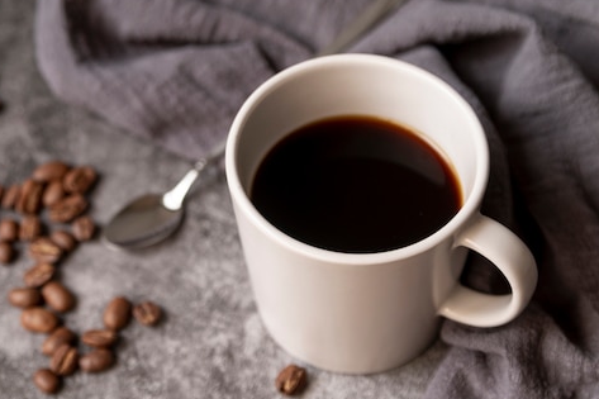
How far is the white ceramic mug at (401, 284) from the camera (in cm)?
45.5
